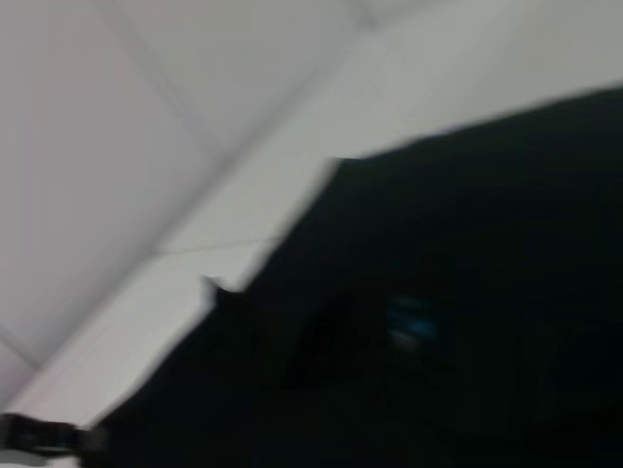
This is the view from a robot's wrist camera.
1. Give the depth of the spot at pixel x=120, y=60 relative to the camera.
Around 93.3 centimetres
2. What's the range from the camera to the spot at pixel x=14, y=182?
Around 84.7 centimetres
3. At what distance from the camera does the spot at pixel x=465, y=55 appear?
Around 72.8 centimetres
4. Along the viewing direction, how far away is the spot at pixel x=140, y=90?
Around 95.4 centimetres
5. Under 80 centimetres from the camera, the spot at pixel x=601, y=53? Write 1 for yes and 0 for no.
1
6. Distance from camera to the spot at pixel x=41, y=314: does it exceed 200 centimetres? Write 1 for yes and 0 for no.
0
